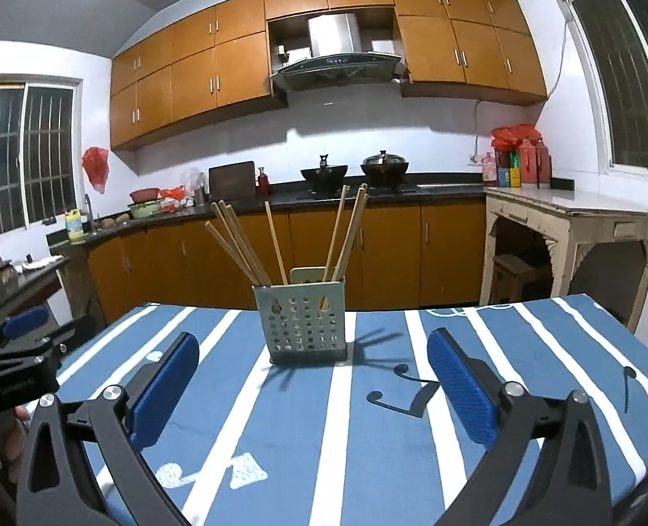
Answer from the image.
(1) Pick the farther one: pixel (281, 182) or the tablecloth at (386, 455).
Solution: pixel (281, 182)
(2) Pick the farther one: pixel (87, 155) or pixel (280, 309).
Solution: pixel (87, 155)
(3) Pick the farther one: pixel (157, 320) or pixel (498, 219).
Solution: pixel (498, 219)
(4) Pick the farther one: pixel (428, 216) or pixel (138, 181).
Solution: pixel (138, 181)
